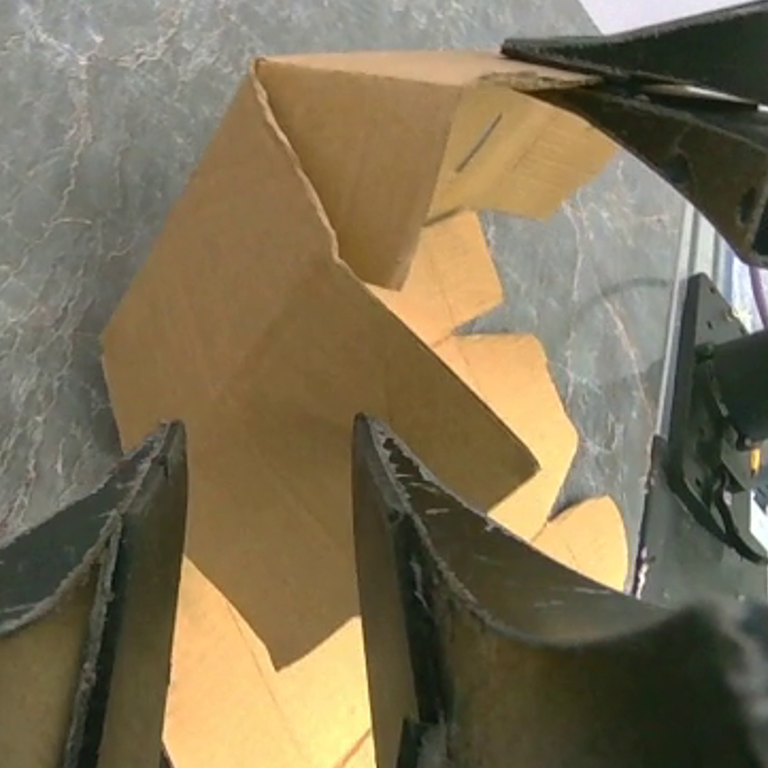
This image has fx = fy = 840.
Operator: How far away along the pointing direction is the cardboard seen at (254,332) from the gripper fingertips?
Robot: 3 cm.
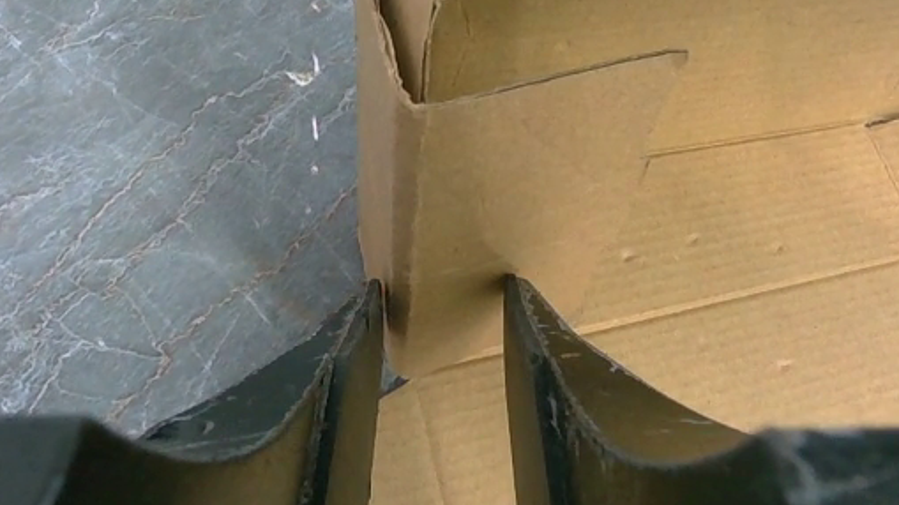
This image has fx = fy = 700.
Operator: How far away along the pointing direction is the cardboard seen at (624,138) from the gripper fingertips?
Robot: 1 cm.
